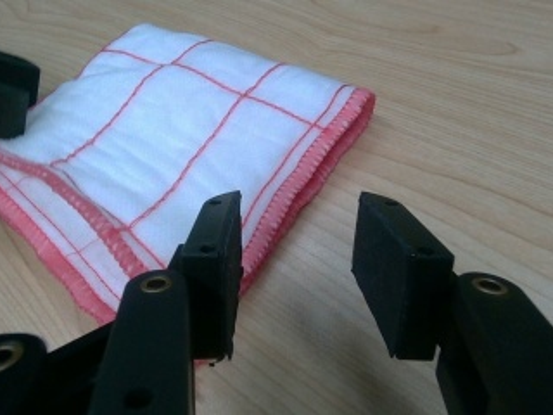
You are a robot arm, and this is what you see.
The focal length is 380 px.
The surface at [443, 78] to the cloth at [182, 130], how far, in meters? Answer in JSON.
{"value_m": 0.135}
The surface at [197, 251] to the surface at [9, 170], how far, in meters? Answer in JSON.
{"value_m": 0.127}
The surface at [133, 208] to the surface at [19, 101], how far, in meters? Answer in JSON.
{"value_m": 0.072}
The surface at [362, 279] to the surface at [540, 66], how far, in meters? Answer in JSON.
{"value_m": 0.172}
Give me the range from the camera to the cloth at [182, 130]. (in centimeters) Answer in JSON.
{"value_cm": 16.1}
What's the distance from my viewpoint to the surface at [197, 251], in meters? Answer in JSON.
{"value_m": 0.074}
